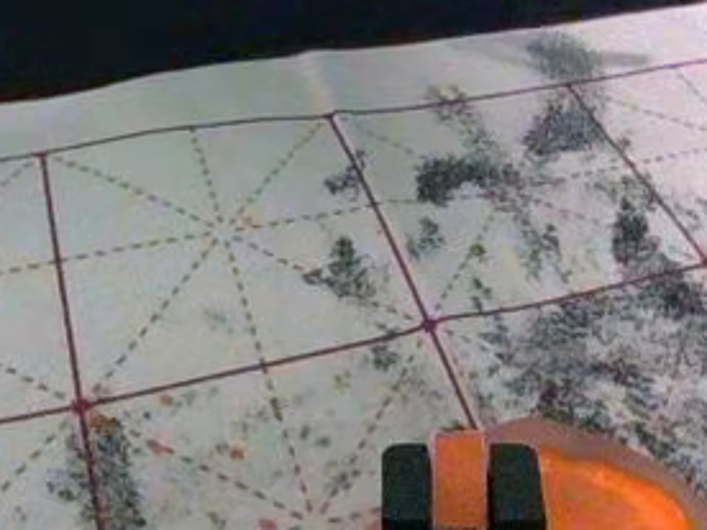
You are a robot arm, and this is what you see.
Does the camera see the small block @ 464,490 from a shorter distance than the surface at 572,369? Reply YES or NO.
YES
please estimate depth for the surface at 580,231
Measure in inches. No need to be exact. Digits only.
13
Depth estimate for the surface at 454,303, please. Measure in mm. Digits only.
305
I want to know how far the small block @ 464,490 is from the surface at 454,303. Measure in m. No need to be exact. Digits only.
0.15
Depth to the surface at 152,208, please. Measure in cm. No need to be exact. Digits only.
32
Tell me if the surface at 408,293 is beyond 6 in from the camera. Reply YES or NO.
YES
